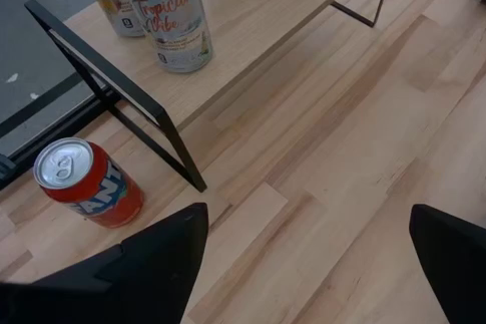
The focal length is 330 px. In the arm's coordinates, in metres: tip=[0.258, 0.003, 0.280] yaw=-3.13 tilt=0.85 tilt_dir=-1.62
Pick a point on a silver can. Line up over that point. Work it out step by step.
Silver can: pixel (112, 8)
Where the gripper would land: (276, 304)
Error right in the image ~ -0.165 m
Error up in the image ~ 0.240 m
Image right, in the arm's axes = (cos(yaw), sin(yaw)) = (cos(-3.13), sin(-3.13)) = (-1.000, -0.012)
Image up, in the arm's axes = (-sin(yaw), cos(yaw)) = (0.012, -1.000)
Move = error right * image right + error up * image up = -0.165 * (-1.000, -0.012) + 0.240 * (0.012, -1.000) = (0.168, -0.238) m
Target = tip + move = (0.258, 0.003) + (0.168, -0.238) = (0.426, -0.235) m
Length of the move = sqrt(0.168**2 + (-0.238)**2) = 0.291 m
Lined up before moving (within 0.02 m)? 0.291 >= 0.02, so no
